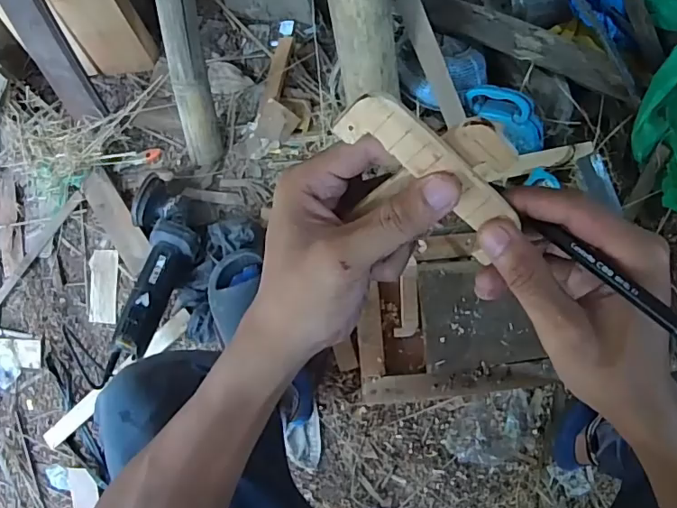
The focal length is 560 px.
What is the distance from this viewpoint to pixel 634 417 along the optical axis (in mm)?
222

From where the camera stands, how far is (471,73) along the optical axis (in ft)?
2.604

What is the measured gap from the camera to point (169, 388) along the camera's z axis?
1.183 feet

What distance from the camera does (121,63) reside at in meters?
0.949

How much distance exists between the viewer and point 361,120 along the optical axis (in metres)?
0.222

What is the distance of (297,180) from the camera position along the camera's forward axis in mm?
258

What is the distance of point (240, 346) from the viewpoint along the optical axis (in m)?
0.271

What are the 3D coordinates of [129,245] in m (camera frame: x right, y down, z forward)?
(-0.346, -0.008, 0.876)

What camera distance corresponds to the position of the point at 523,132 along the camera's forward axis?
0.771 meters

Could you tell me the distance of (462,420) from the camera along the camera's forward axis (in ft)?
2.602
